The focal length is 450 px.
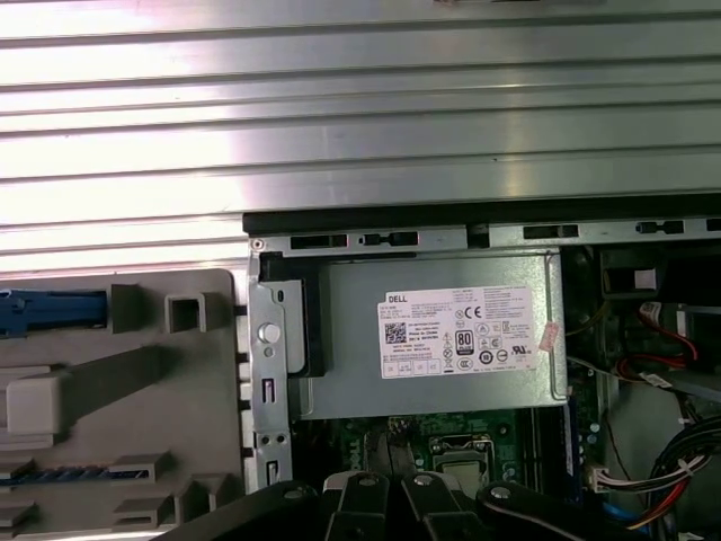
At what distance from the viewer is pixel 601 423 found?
14.31 inches

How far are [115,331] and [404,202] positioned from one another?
25.1 centimetres

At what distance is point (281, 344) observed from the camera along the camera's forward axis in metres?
0.206

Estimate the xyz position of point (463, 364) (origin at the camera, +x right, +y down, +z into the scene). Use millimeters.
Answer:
(51, 44, 220)

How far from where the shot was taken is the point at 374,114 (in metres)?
0.384

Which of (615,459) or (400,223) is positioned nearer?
(400,223)

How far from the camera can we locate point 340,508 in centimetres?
9.7

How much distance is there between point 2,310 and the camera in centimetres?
23.3

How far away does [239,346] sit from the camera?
37.6cm

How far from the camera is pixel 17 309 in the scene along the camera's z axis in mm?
244

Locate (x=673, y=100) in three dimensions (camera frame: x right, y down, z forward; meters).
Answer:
(0.276, -0.154, 0.389)

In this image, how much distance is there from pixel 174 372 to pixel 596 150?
1.342 feet

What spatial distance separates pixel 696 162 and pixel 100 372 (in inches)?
19.62

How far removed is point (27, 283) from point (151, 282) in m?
0.104

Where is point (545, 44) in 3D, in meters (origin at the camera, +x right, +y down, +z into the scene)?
(0.163, -0.204, 0.389)

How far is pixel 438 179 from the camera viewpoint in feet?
1.259

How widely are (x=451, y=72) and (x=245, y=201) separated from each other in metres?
0.211

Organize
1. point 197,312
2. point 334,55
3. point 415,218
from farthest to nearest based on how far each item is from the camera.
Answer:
1. point 334,55
2. point 197,312
3. point 415,218

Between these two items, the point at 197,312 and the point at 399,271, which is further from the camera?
the point at 197,312

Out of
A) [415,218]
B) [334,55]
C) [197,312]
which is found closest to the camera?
[415,218]

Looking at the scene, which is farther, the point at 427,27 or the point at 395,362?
the point at 427,27

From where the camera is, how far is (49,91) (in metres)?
0.378

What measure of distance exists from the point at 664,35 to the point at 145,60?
1.493 feet
